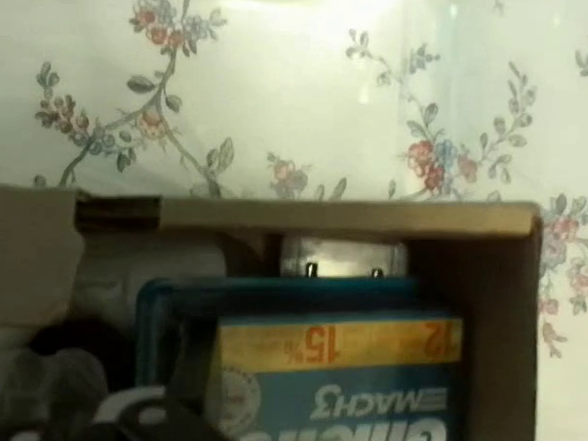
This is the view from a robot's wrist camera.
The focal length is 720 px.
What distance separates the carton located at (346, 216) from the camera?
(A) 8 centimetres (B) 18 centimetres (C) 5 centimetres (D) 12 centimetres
B
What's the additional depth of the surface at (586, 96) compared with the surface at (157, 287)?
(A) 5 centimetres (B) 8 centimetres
B
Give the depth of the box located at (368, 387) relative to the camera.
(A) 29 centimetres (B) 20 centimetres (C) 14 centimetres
B
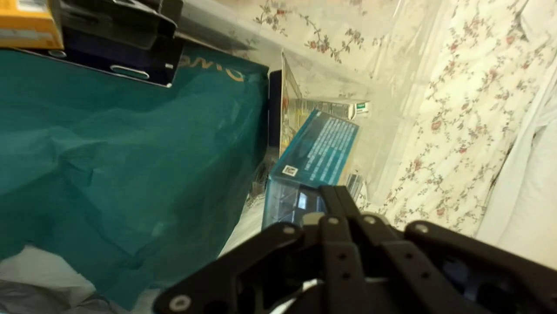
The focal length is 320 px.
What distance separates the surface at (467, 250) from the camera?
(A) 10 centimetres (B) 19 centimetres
A
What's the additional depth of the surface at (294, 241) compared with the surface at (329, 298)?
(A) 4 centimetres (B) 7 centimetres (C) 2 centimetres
A
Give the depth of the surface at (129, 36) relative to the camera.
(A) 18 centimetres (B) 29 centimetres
B
